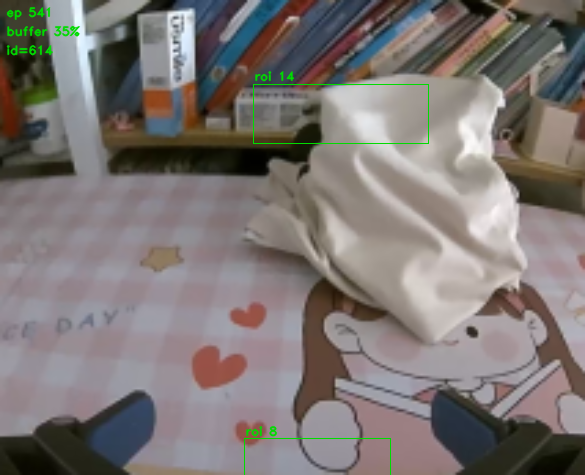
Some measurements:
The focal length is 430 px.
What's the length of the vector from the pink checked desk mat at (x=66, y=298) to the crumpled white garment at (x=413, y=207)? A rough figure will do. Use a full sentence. The pink checked desk mat at (x=66, y=298) and the crumpled white garment at (x=413, y=207) are 263 mm apart.
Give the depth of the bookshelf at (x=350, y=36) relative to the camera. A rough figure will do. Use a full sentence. The distance from the camera to the bookshelf at (x=350, y=36) is 447 mm.
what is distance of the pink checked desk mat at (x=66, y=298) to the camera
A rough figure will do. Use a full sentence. The distance between the lens and the pink checked desk mat at (x=66, y=298) is 288 mm.
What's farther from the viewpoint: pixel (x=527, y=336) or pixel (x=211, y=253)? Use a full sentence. In terms of distance to the camera, between pixel (x=527, y=336) and pixel (x=211, y=253) the larger belongs to pixel (x=211, y=253).
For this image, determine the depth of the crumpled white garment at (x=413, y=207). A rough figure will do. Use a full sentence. The camera's distance to the crumpled white garment at (x=413, y=207) comes out to 285 mm.
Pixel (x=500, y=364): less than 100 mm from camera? No.
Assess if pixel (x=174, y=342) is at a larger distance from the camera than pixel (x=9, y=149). No.
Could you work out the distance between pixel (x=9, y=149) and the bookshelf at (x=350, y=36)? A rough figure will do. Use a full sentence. In the real scene, pixel (x=9, y=149) and the bookshelf at (x=350, y=36) are separated by 513 mm, point to point.
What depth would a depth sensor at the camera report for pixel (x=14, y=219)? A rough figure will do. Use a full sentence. The depth of pixel (x=14, y=219) is 393 mm.
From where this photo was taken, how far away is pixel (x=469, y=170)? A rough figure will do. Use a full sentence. The range from the camera to pixel (x=469, y=170) is 295 mm.
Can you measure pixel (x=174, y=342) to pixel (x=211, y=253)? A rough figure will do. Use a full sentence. The distance of pixel (x=174, y=342) from pixel (x=211, y=253) is about 96 mm.
